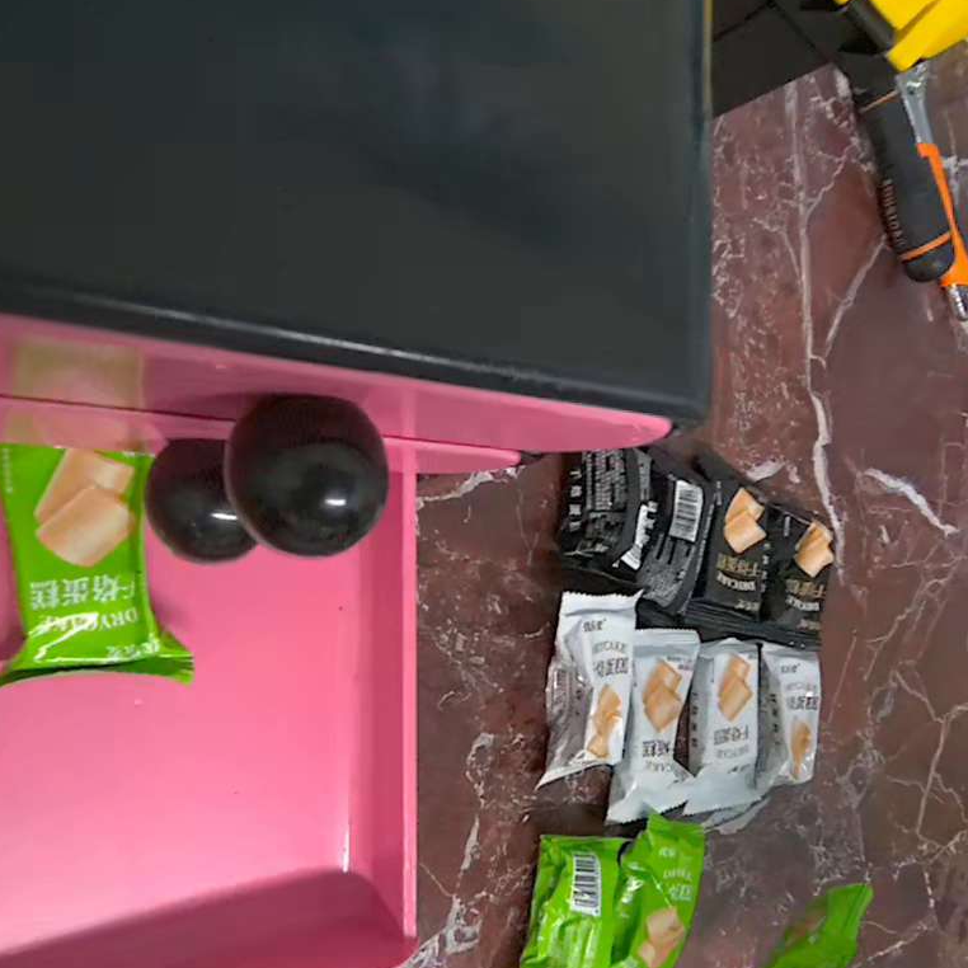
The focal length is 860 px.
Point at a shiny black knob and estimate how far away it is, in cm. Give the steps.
Location: (305, 450)
Edges: (225, 476), (386, 476)
Span in the image = 386 - 225 = 161 px
True span ≈ 3.0 cm
Depth = focal length * true span / span in the image = 860 * 3.0 / 161 = 16.0 cm
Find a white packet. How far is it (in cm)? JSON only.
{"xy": [592, 625], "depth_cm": 37.8}
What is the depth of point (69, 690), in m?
0.267
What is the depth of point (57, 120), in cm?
11.0
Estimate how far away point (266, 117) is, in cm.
12.7
